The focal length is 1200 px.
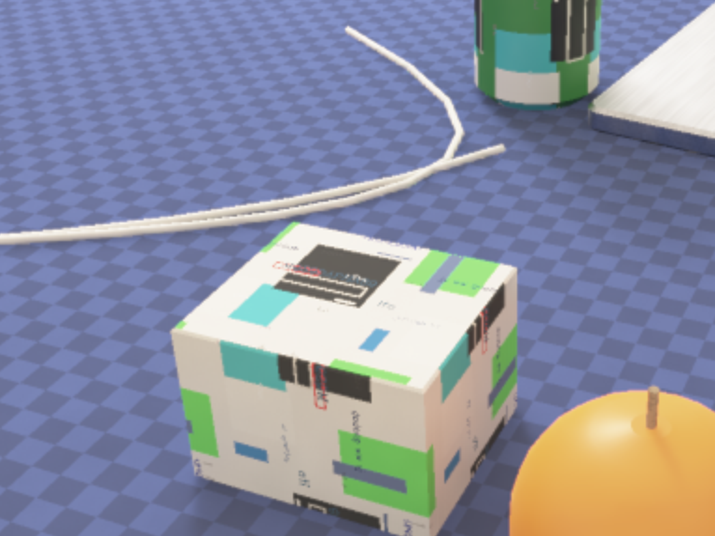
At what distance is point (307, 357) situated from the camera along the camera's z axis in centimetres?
31.0

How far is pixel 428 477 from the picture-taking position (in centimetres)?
30.9

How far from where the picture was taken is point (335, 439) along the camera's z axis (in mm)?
317

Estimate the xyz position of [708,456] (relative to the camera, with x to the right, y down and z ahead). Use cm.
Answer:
(7.7, 4.1, 25.8)

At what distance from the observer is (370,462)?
1.035 ft

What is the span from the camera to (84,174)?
0.529 m

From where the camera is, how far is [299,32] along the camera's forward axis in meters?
0.668

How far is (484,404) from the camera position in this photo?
33.9 centimetres

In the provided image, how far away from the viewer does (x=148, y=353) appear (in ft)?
1.339

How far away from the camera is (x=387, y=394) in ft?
0.986
